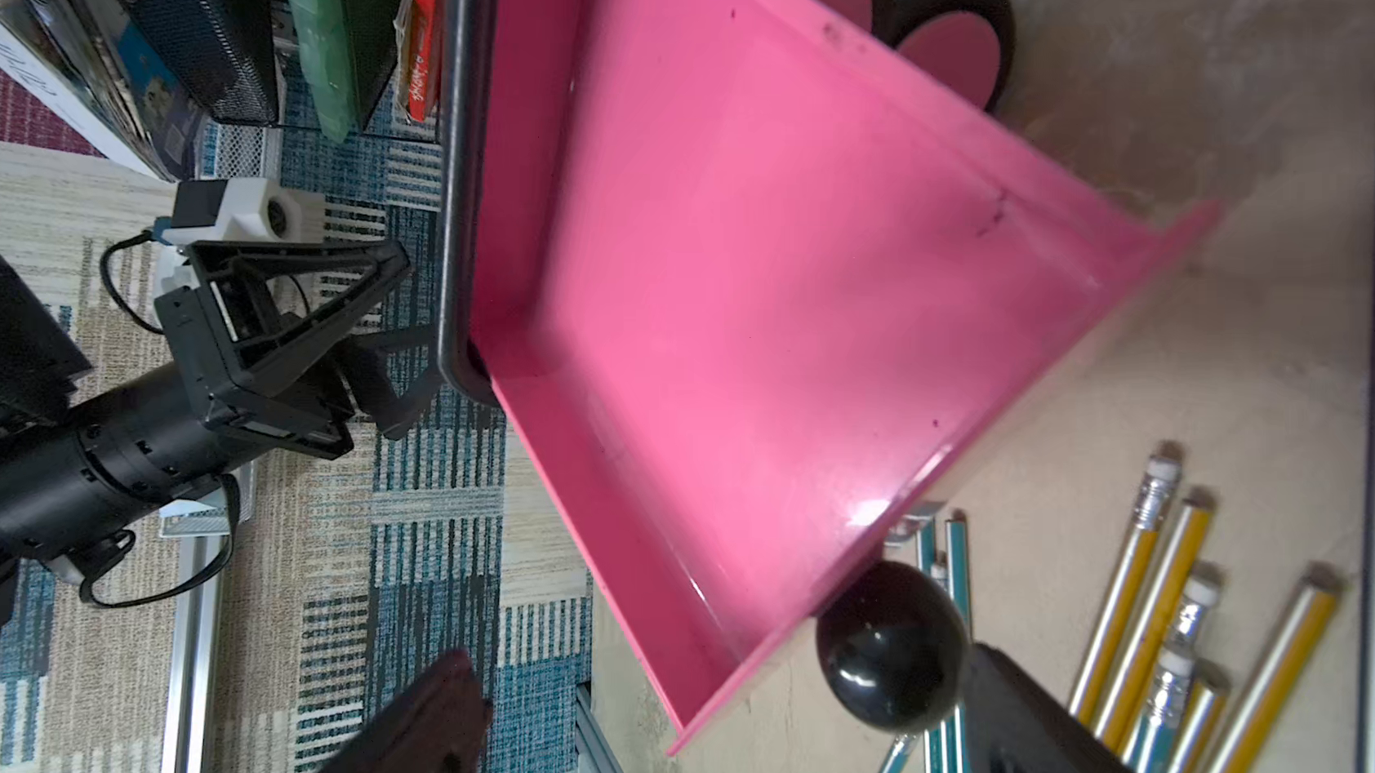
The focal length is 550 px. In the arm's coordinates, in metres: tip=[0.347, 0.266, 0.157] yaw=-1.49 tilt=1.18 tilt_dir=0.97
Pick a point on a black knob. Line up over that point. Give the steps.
Black knob: pixel (890, 651)
Where the gripper would land: (855, 659)
Error right in the image ≈ 0.006 m
Error up in the image ≈ 0.003 m
Image right, in the arm's axes = (cos(yaw), sin(yaw)) = (cos(-1.49), sin(-1.49)) = (0.081, -0.997)
Image up, in the arm's axes = (-sin(yaw), cos(yaw)) = (0.997, 0.081)
Move = error right × image right + error up × image up = 0.006 × (0.081, -0.997) + 0.003 × (0.997, 0.081) = (0.003, -0.006) m
Goal = tip + move = (0.347, 0.266) + (0.003, -0.006) = (0.350, 0.260) m
Length of the move = √(0.003² + (-0.006)²) = 0.007 m
Lined up before the move (within 0.02 m)? 0.007 < 0.02, so yes
